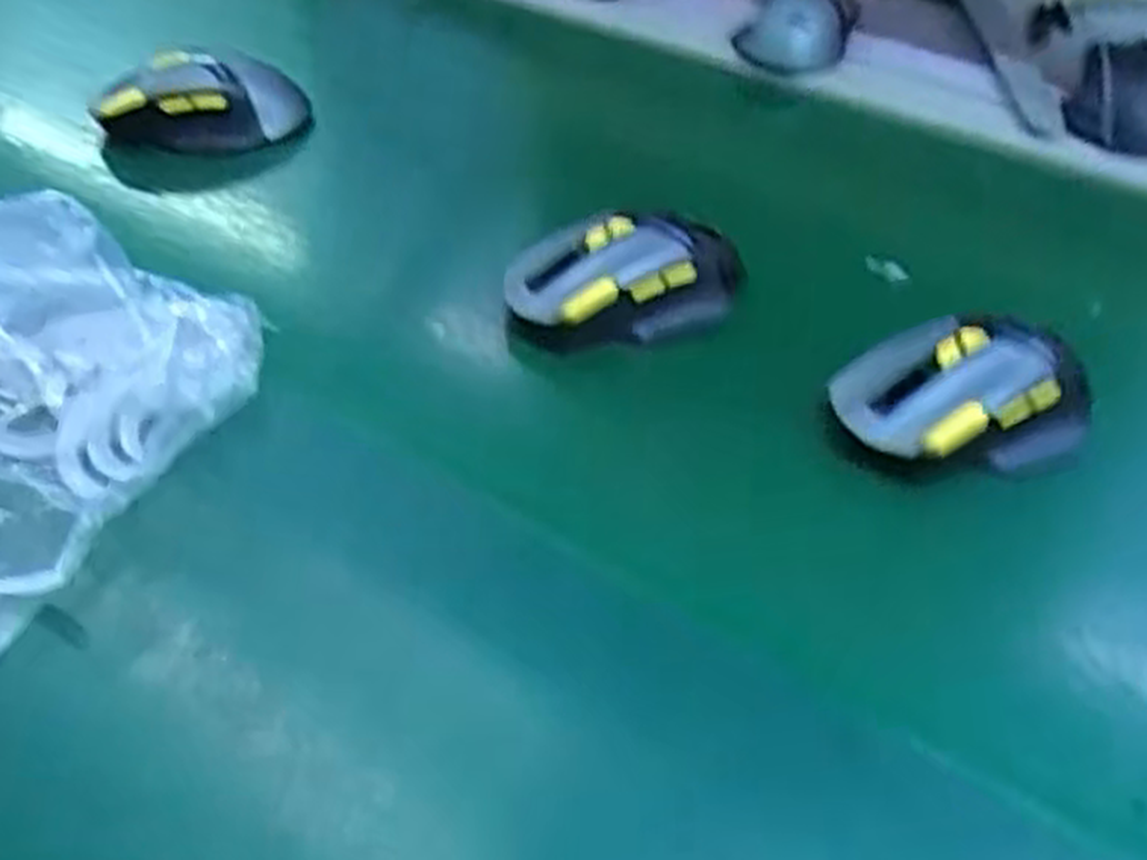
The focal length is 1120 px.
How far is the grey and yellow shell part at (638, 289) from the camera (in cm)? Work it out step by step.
Edge pixels: (503, 294), (744, 266)
Real size ≈ 11.2 cm
Size in pixels = √((744 − 503)² + (294 − 266)²) = 243 px
Depth = focal length × real size / size in pixels = 1120 × 11.2 / 243 = 51.6 cm
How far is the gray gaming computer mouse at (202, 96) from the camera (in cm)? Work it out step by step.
Edge pixels: (90, 106), (313, 116)
Real size ≈ 13.2 cm
Size in pixels = √((313 − 90)² + (116 − 106)²) = 223 px
Depth = focal length × real size / size in pixels = 1120 × 13.2 / 223 = 66.3 cm
